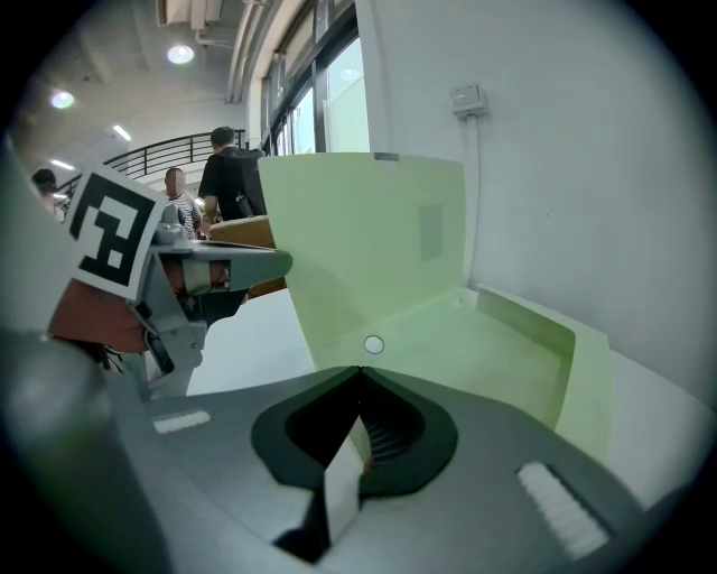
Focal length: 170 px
sensor-to-point at (410,277) distance: 10.5 inches.
est. distance the point at (223,268) to the point at (410,277): 9.6 inches.
the point at (288,268) → the point at (400,249) length: 6.2 inches.
the point at (263,368) z-depth: 8.6 inches.
